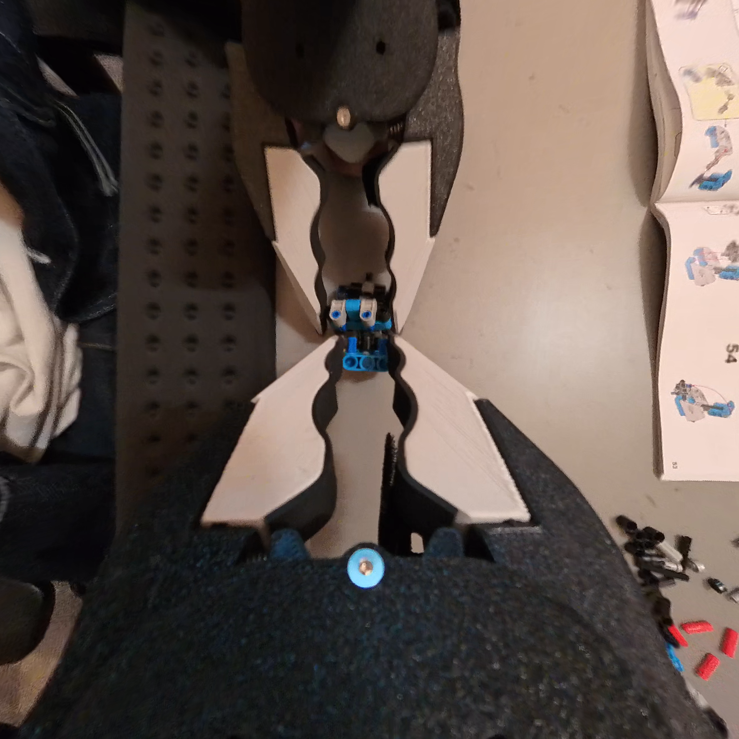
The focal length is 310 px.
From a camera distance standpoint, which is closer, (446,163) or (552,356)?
(446,163)

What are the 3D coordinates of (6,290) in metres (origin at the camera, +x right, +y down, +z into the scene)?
(-0.252, -0.055, 0.215)

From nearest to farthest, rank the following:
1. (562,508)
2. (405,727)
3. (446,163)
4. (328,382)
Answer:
(405,727), (562,508), (328,382), (446,163)

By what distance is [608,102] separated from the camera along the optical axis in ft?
0.705

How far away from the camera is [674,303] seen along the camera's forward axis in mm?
199

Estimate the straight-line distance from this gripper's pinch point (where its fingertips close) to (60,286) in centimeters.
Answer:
22.6

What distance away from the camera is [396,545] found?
0.211 meters

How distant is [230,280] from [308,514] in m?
0.182

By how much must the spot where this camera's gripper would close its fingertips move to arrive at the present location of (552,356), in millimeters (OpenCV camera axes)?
(126, 6, 60)

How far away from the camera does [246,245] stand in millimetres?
208

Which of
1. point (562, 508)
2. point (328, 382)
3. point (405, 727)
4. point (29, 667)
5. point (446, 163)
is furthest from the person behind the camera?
point (29, 667)

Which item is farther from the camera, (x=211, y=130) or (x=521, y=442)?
(x=211, y=130)

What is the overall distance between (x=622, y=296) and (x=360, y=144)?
0.195m

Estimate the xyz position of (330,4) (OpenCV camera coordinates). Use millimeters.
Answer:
(-13, -127, 108)

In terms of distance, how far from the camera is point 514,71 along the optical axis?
0.721ft

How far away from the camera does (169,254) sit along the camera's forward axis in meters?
0.204

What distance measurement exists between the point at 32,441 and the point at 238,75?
0.303 metres

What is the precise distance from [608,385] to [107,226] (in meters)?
0.402

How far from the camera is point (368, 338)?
0.601 feet

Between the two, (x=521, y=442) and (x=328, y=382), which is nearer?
(x=521, y=442)

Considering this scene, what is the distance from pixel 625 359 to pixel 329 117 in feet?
0.746

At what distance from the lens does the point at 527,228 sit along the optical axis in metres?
0.216

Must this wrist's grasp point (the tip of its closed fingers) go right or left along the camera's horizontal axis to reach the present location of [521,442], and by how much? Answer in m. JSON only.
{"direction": "right", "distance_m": 0.040}

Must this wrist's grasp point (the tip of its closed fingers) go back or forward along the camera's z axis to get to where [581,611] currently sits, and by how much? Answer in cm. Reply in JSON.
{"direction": "back", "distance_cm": 10.3}

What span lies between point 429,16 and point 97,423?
35.2cm

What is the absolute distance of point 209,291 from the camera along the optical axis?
0.205 m

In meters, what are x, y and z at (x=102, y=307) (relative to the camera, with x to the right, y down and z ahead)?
(-0.216, -0.050, 0.251)
